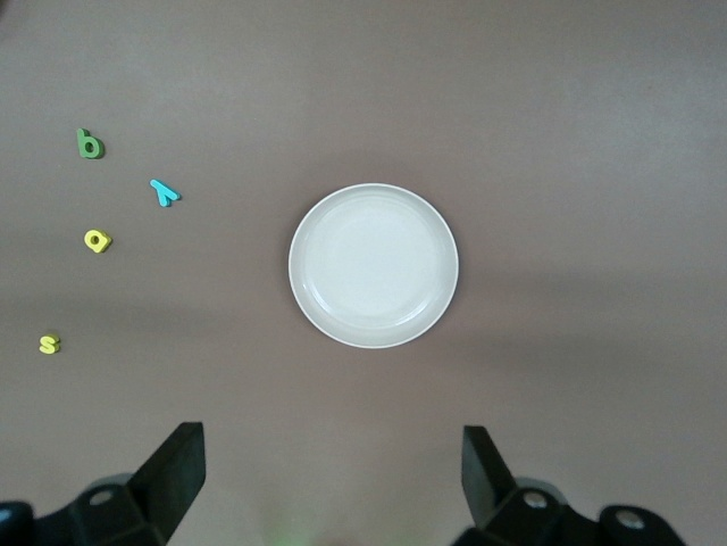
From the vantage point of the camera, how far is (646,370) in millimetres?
557

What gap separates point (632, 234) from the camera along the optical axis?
517 mm

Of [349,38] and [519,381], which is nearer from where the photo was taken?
[349,38]

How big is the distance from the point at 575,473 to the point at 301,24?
26.10 inches

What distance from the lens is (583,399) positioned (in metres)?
0.571

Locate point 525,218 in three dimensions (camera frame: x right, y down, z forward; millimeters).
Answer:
(187, -66, 517)

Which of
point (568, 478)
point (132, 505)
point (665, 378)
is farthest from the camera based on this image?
point (568, 478)

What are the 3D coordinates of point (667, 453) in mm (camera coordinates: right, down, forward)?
(404, 240, 585)

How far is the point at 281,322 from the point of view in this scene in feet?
1.836

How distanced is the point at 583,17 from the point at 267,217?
41.1 centimetres

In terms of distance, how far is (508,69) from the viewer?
47.8 cm

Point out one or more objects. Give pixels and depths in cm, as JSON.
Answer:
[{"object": "beige plate", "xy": [373, 264], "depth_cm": 53.3}]

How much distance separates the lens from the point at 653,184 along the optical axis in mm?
503

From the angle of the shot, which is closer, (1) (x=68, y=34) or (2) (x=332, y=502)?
(1) (x=68, y=34)

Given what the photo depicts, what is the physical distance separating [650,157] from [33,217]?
738 mm

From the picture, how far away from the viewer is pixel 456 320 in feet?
1.806

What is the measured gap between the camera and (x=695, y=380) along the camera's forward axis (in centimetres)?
55.8

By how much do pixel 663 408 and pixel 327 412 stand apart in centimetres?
44.2
